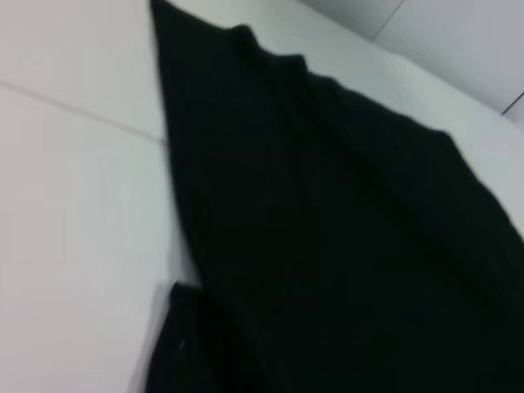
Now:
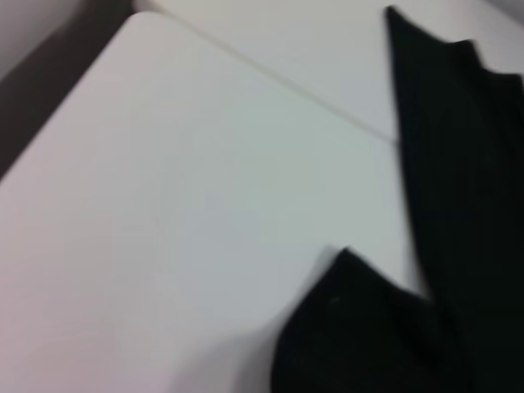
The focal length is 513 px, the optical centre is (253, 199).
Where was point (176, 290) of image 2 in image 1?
out of view
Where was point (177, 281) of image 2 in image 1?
out of view
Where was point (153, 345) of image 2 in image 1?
out of view
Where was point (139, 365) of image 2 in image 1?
out of view
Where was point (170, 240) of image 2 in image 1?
out of view
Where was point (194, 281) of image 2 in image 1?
out of view
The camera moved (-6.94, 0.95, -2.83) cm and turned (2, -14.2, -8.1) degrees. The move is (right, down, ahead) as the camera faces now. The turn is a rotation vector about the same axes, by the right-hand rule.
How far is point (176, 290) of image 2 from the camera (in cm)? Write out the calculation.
In image 1: out of view, so can't triangulate
Estimated depth ≈ 22.8 cm
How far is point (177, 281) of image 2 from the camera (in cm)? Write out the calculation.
In image 1: out of view, so can't triangulate
Estimated depth ≈ 23.1 cm
